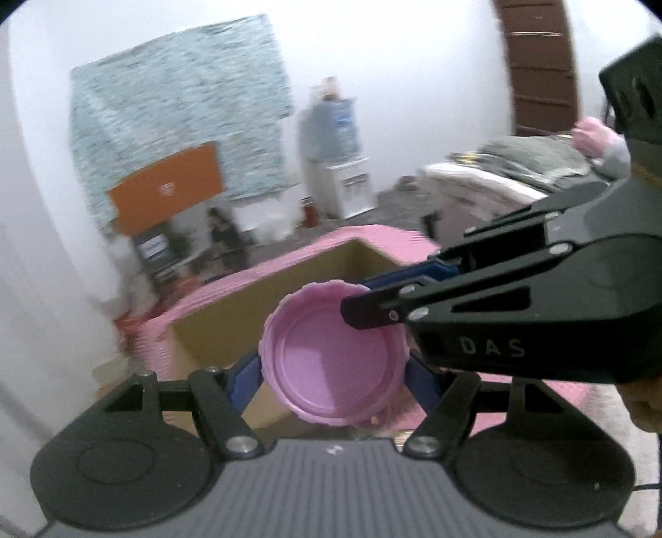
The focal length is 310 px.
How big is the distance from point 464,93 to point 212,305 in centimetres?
266.8

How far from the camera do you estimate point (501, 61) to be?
2.087 metres

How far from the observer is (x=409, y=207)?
6.406 feet

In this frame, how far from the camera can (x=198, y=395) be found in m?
0.080

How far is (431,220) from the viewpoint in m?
0.955

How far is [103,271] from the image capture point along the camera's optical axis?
1394mm

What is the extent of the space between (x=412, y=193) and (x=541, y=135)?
1567 millimetres

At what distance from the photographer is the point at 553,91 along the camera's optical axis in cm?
184.3

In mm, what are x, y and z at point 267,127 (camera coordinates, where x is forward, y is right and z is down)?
(1726, -421, -946)

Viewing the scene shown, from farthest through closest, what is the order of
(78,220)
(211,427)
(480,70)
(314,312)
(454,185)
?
(480,70) > (78,220) > (454,185) > (314,312) > (211,427)

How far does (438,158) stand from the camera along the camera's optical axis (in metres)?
2.284

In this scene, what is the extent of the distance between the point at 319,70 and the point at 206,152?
1.122 m

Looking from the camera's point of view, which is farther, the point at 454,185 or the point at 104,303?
the point at 104,303

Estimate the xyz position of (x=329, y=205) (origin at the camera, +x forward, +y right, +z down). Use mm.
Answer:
(2019, -34, -493)

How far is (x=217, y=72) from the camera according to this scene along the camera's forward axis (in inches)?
56.91

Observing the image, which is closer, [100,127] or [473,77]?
[100,127]

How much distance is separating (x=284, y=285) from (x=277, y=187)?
1.643 m

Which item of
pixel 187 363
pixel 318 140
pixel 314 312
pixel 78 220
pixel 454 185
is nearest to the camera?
pixel 314 312

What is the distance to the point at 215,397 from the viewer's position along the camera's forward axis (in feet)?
0.265

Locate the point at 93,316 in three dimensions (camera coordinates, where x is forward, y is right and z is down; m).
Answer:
(1.193, -1.211, 0.190)

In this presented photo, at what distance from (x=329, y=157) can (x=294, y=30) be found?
914mm

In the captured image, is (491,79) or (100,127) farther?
(491,79)

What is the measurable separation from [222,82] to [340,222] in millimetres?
1186
